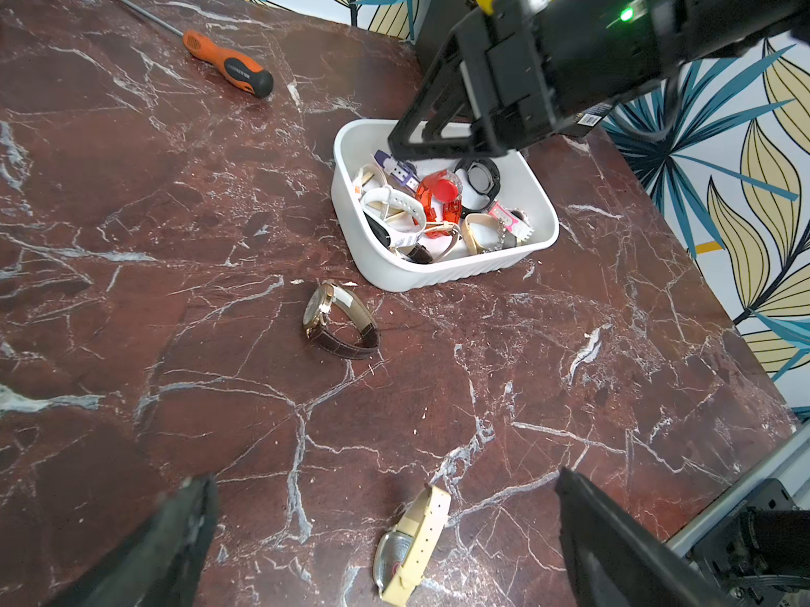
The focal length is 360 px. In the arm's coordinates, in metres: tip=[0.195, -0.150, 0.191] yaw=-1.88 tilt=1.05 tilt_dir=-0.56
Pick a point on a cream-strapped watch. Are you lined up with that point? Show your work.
Cream-strapped watch: at (406, 546)
Where the gripper would land if lowered straight down: (278, 500)
Gap right in the image ≈ 0.088 m
Gap up in the image ≈ -0.026 m
Image right, in the arm's axes = (cos(yaw), sin(yaw)) = (cos(-1.88), sin(-1.88)) = (-0.304, -0.953)
Image up, in the arm's axes = (-sin(yaw), cos(yaw)) = (0.953, -0.304)
Move = gap right * image right + gap up * image up = 0.088 * (-0.304, -0.953) + (-0.026) * (0.953, -0.304) = (-0.052, -0.076) m
Target = tip + move = (0.195, -0.150) + (-0.052, -0.076) = (0.143, -0.226) m
Distance to move = sqrt((-0.052)^2 + (-0.076)^2) = 0.092 m
Lined up (within 0.02 m)? 0.092 >= 0.02, so no
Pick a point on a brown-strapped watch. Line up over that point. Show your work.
Brown-strapped watch: at (332, 295)
Where the gripper would land if lowered straight down: (278, 500)
Gap right in the image ≈ 0.017 m
Gap up in the image ≈ 0.134 m
Image right, in the arm's axes = (cos(yaw), sin(yaw)) = (cos(-1.88), sin(-1.88)) = (-0.304, -0.953)
Image up, in the arm's axes = (-sin(yaw), cos(yaw)) = (0.953, -0.304)
Move = gap right * image right + gap up * image up = 0.017 * (-0.304, -0.953) + 0.134 * (0.953, -0.304) = (0.123, -0.057) m
Target = tip + move = (0.195, -0.150) + (0.123, -0.057) = (0.318, -0.207) m
Distance to move = sqrt(0.123^2 + (-0.057)^2) = 0.136 m
Already lined up (within 0.02 m)? 0.136 >= 0.02, so no
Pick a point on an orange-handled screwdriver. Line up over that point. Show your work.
Orange-handled screwdriver: at (247, 75)
Where the gripper would land if lowered straight down: (278, 500)
Gap right in the image ≈ -0.089 m
Gap up in the image ≈ 0.367 m
Image right, in the arm's axes = (cos(yaw), sin(yaw)) = (cos(-1.88), sin(-1.88)) = (-0.304, -0.953)
Image up, in the arm's axes = (-sin(yaw), cos(yaw)) = (0.953, -0.304)
Move = gap right * image right + gap up * image up = -0.089 * (-0.304, -0.953) + 0.367 * (0.953, -0.304) = (0.377, -0.027) m
Target = tip + move = (0.195, -0.150) + (0.377, -0.027) = (0.572, -0.177) m
Distance to move = sqrt(0.377^2 + (-0.027)^2) = 0.378 m
Already lined up (within 0.02 m)? 0.378 >= 0.02, so no
